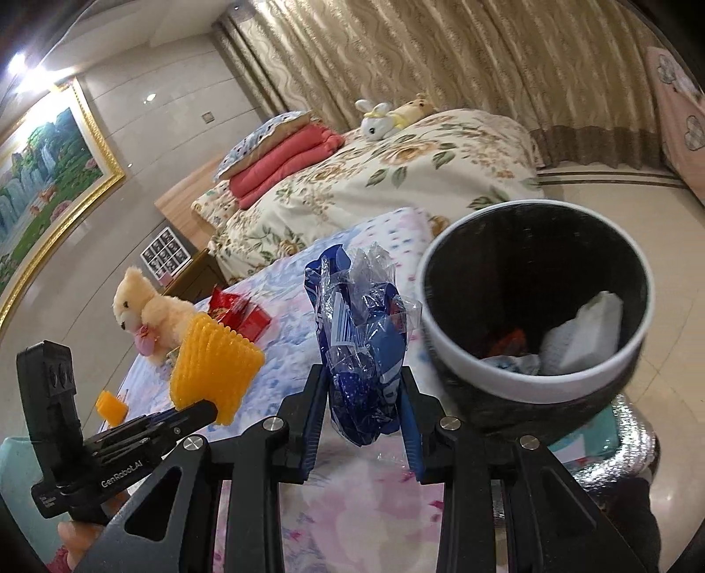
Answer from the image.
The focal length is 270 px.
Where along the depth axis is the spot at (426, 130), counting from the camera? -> 28.1 inches
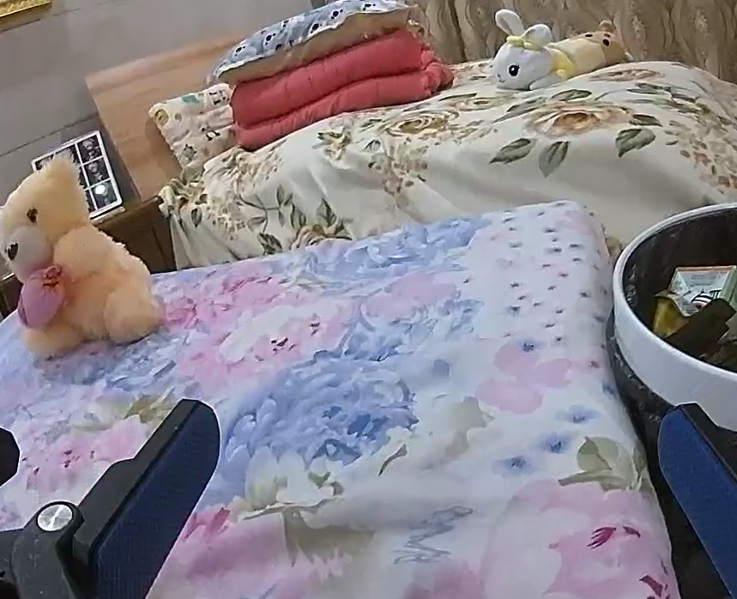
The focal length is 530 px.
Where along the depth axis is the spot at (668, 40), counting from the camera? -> 55.4 inches
